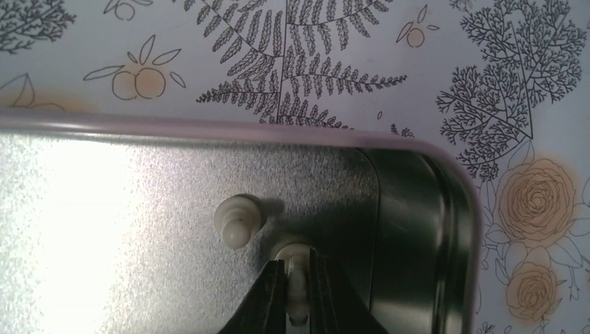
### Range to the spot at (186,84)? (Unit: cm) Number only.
10.4

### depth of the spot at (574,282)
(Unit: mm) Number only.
137

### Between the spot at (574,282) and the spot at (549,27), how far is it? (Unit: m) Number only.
0.115

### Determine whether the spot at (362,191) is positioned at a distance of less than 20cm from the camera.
yes

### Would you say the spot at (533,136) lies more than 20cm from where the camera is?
no

